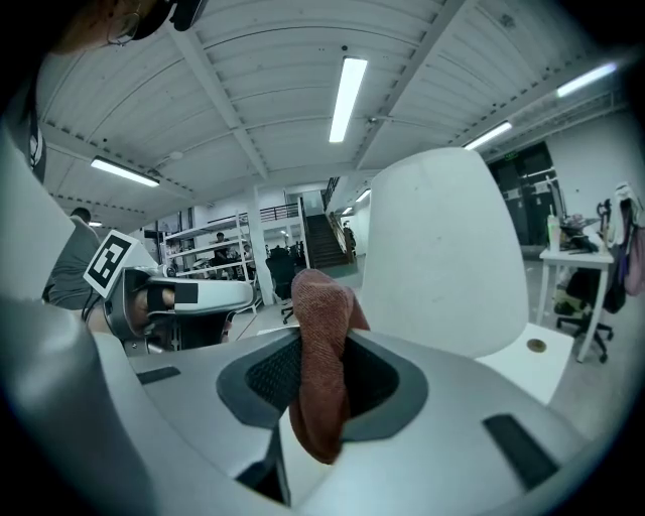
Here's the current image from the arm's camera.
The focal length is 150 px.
Compared to the point at <281, 146>, how much farther from the lens is the point at <253, 197>? Answer in metres. It's 0.70 m farther away.
Say which is more distant from the camera: the point at <284, 122> or the point at <278, 167>. I'd go with the point at <278, 167>.
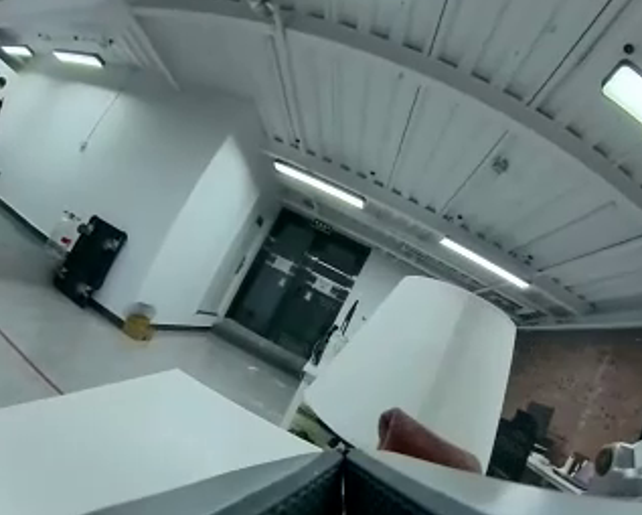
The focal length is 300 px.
Compared to the shade seen at <428, 368>, how much farther from the lens is the point at <219, 65>? Answer in metres. It's 2.67 m farther away.
Say which is more distant from the camera: the point at <347, 124> or the point at <367, 368>. I'd go with the point at <347, 124>.
